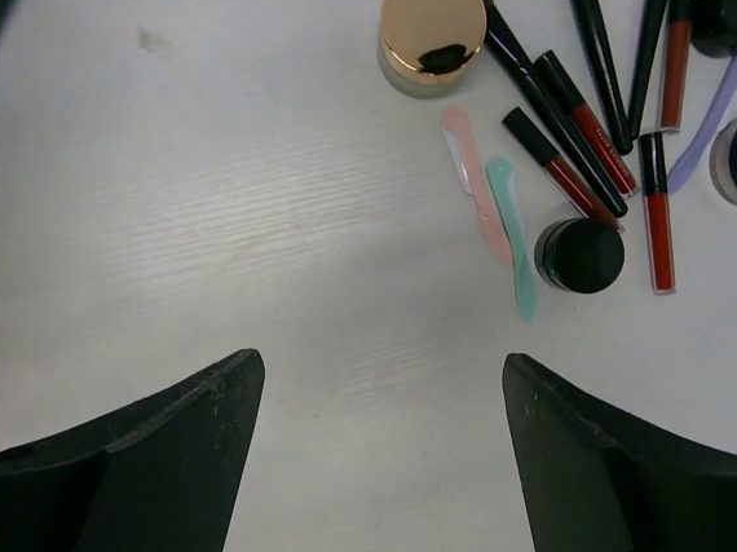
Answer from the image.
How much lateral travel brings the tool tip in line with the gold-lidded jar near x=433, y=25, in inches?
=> right 0.8
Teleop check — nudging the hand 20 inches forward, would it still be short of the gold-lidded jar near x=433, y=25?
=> no
